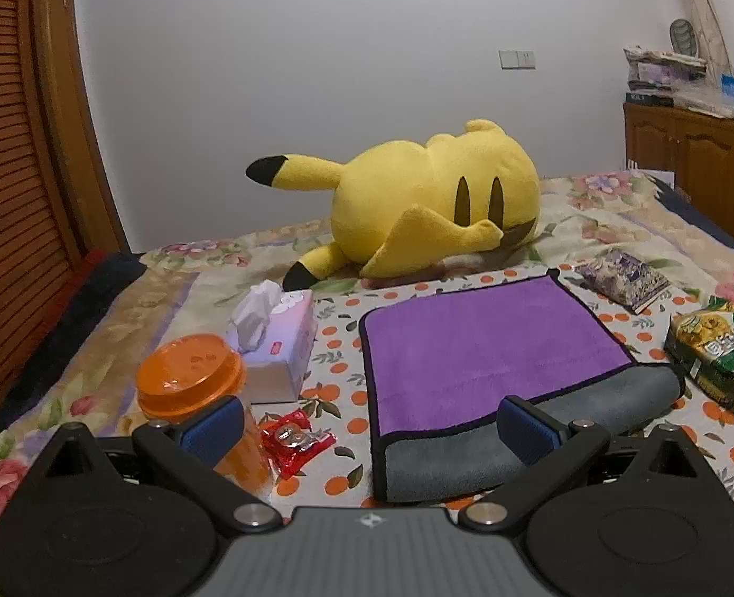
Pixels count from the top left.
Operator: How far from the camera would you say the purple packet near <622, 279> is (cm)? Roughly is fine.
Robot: The depth is 46 cm.
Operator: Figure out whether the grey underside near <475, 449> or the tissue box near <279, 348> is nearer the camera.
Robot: The closer one is the grey underside.
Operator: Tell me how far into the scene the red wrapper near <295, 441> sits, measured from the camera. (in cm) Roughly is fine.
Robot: About 33 cm from the camera.
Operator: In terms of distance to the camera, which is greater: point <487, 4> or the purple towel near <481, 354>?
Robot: My answer is point <487, 4>.
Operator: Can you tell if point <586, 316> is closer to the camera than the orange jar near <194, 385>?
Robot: no
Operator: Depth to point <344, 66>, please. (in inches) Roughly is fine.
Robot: The depth is 57 in.
